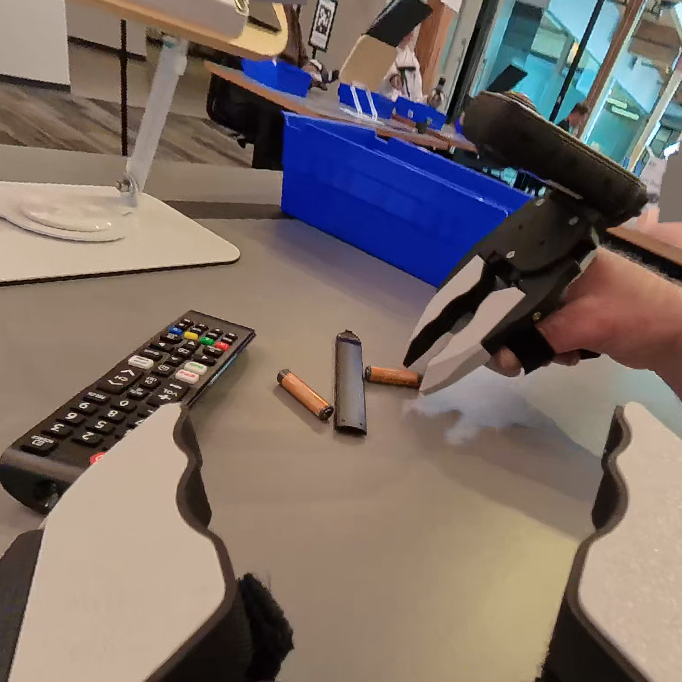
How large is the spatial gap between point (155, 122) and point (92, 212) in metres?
0.088

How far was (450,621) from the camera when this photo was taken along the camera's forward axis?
0.187m

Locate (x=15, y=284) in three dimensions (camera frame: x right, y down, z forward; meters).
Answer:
(-0.198, -0.029, 0.349)

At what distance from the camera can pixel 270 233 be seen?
1.892 ft

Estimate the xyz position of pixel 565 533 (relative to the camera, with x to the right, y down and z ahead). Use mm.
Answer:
(128, 109, 252)

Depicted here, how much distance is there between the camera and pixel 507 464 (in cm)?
30.0

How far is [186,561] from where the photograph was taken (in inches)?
2.95

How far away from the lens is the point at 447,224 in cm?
54.0

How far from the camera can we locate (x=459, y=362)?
317 mm

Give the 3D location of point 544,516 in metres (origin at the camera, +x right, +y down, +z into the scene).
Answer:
(0.120, 0.102, 0.261)

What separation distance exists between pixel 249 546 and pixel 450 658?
0.095 meters

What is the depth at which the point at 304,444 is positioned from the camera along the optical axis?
272mm

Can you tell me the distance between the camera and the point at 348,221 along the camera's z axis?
0.610 meters

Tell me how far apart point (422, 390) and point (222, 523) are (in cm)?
17.2

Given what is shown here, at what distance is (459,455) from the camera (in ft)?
0.971
